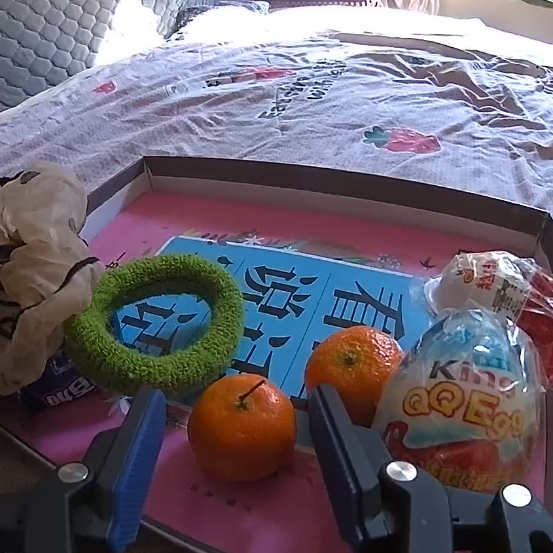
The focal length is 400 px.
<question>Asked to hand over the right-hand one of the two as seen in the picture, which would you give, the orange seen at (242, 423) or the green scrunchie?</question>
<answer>the orange</answer>
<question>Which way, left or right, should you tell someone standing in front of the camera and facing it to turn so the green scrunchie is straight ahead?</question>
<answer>right</answer>
